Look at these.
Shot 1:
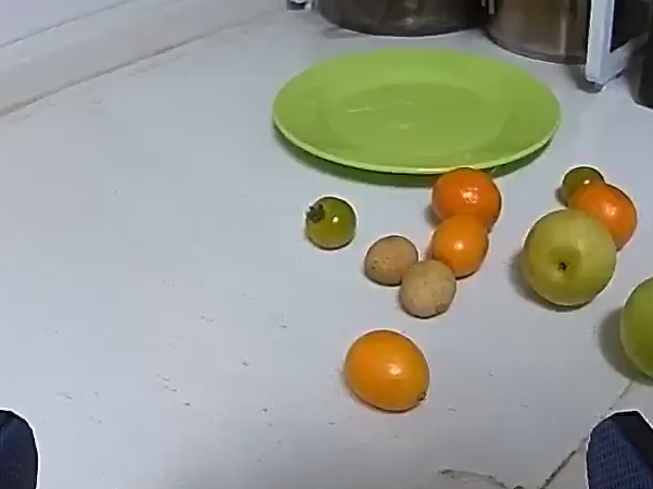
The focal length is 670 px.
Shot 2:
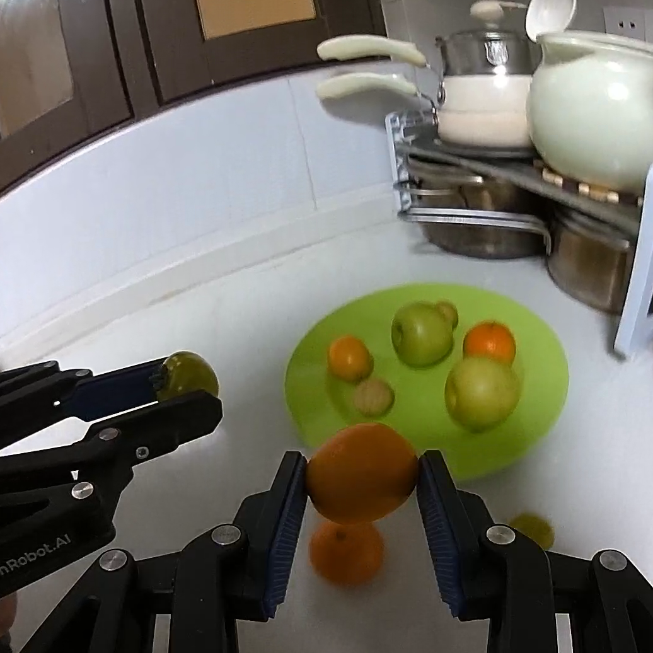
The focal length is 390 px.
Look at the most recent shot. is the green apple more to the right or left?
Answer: Right
